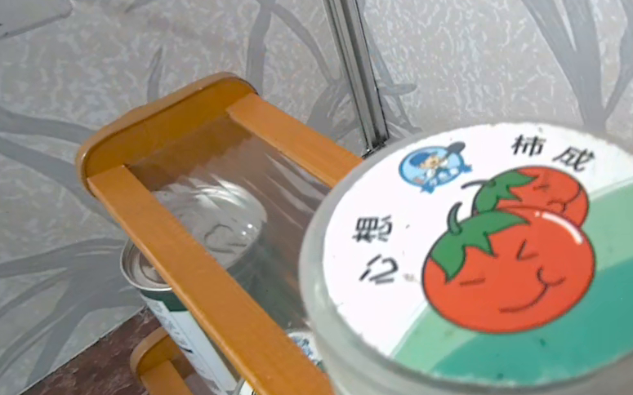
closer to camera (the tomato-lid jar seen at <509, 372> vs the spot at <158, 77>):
The tomato-lid jar seen at <509, 372>.
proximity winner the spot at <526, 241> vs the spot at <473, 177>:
The spot at <526, 241>.
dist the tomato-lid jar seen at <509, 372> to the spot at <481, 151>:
6 cm.
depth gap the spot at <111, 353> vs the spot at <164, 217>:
38 cm.
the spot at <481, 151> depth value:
13 cm.
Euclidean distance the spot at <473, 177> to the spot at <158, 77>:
63 cm.
